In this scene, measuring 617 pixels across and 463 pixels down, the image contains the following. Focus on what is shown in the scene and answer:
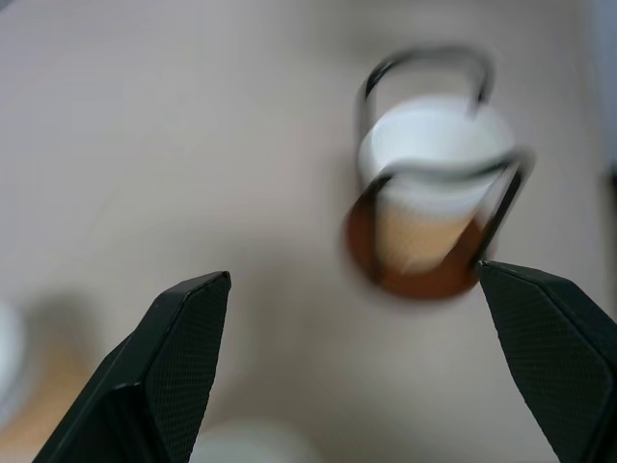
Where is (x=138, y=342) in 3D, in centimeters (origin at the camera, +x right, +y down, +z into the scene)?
(-2.9, 1.9, 6.5)

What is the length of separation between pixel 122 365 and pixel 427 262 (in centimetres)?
20.6

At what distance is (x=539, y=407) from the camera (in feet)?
0.252

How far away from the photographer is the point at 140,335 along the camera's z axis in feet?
0.219

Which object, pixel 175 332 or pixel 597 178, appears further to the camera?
pixel 597 178

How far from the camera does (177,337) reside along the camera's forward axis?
69mm

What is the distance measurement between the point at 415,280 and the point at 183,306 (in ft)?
0.630

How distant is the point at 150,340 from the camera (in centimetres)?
6.5

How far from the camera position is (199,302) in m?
0.081

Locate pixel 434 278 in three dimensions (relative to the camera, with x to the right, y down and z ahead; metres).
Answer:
(0.079, 0.029, 0.240)

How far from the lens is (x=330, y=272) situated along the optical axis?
254mm

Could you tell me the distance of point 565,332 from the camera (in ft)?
0.221

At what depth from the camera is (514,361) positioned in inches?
3.42

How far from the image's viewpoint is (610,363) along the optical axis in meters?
0.059

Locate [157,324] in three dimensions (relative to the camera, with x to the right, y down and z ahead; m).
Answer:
(-0.028, 0.017, 0.069)

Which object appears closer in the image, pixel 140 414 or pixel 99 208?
pixel 140 414

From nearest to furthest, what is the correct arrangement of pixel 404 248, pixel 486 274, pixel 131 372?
pixel 131 372 < pixel 486 274 < pixel 404 248

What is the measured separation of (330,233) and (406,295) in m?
0.067

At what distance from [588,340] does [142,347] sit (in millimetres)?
75

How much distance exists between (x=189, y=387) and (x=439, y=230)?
16.7 cm

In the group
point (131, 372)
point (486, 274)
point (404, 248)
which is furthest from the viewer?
point (404, 248)

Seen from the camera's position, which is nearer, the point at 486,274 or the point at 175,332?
the point at 175,332

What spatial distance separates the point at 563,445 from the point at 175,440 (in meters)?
0.071
